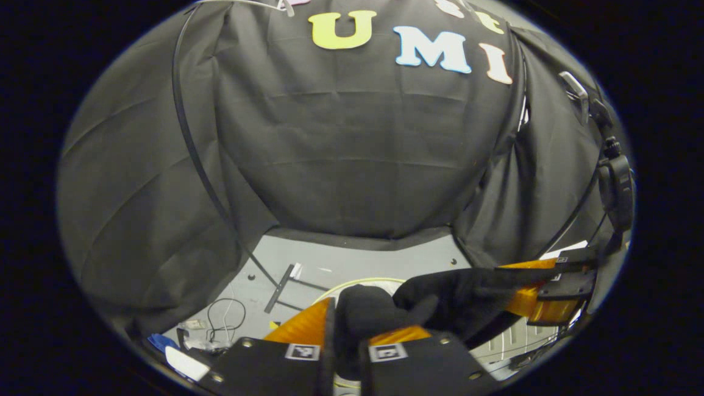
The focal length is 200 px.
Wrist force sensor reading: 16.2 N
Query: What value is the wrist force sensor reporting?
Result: 16.2 N
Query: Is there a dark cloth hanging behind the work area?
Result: Yes, a dark cloth hangs across the background.
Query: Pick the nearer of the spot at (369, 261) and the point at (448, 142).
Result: the point at (448, 142)
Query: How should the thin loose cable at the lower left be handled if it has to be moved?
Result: Grip it gently and lift it slowly, without pulling hard or letting it snag on anything nearby.
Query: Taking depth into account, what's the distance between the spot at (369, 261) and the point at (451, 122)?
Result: It comes to 78.7 centimeters.
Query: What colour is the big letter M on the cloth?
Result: The letter M is light blue.
